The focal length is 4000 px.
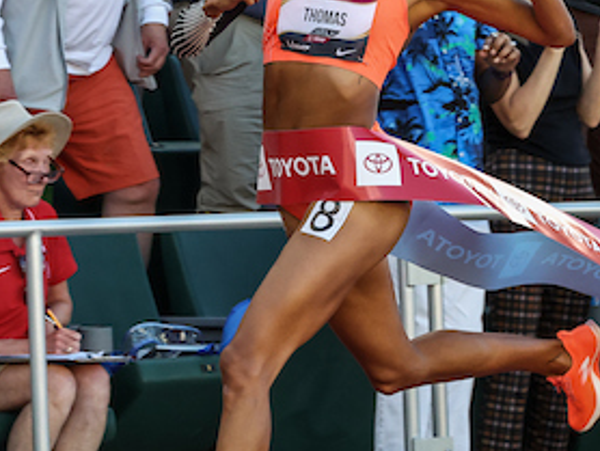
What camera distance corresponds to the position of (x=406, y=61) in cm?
1460

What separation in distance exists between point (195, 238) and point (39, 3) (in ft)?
3.63

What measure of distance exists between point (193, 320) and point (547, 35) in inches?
187

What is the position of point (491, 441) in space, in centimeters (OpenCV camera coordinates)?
(72, 82, 1516)

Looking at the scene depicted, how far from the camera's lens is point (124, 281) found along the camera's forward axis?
15324 mm

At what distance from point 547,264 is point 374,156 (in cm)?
263

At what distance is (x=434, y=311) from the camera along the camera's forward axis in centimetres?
1416

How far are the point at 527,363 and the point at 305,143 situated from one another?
60.3 inches

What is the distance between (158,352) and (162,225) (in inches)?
50.2

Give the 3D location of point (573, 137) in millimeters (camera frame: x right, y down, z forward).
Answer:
(1059, -343, 15495)

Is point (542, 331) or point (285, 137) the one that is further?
point (542, 331)

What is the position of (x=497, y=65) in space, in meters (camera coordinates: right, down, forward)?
(0.71, -0.57, 14.28)

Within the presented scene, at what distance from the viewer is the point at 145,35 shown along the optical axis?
16.0 m

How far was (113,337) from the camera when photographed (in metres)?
15.3

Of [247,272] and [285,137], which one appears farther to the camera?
[247,272]

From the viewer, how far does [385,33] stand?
10231 mm

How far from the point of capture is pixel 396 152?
33.2 feet

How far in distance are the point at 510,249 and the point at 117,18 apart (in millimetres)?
3905

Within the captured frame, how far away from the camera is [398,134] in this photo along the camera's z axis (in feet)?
47.7

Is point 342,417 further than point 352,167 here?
Yes

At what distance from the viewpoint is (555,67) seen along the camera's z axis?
589 inches
